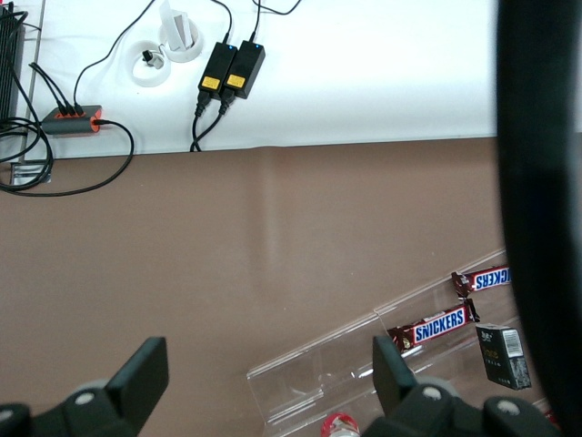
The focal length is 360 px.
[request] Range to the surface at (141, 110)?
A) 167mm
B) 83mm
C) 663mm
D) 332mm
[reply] C
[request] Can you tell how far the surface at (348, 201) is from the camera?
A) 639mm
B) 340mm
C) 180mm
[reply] A
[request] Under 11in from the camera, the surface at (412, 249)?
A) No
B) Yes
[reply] A
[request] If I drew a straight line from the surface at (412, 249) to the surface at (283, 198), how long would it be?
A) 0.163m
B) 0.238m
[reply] B
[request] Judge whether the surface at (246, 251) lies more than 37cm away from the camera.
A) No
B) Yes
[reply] B
